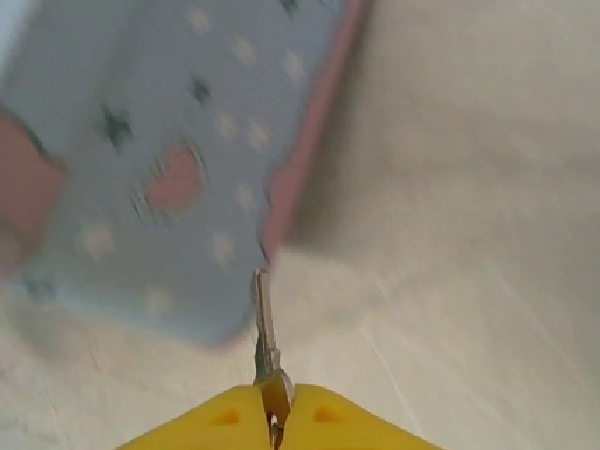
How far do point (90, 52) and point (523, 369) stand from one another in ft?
0.358

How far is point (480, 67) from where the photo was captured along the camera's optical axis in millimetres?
134

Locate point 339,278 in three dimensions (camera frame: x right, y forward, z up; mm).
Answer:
(11, 155, -15)

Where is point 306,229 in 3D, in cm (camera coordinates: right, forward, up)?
(0.2, 16.3, -0.1)

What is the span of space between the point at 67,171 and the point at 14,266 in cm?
1.7

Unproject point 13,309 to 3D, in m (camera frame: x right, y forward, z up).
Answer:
(-0.149, 0.276, -0.044)

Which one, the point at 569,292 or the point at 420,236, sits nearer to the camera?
the point at 569,292

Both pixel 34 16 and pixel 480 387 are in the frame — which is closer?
pixel 34 16

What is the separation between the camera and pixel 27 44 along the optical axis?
81 millimetres

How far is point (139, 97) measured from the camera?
9.6 centimetres

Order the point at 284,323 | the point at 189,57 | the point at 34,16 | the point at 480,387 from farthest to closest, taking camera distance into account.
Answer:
the point at 284,323, the point at 480,387, the point at 189,57, the point at 34,16

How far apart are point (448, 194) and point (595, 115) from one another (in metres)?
0.036

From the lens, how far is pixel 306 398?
0.281 feet

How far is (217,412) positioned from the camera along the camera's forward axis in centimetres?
8.2

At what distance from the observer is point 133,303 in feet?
0.333

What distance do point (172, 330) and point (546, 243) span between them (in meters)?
0.082

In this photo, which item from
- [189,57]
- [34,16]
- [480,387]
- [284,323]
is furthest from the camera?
[284,323]

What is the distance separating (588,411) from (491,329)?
0.080 feet

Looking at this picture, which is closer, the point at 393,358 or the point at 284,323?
the point at 393,358

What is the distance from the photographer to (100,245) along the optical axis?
0.094 metres

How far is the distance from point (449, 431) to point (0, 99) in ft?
0.387

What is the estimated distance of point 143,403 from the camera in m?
0.205

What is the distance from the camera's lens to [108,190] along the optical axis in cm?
9.4
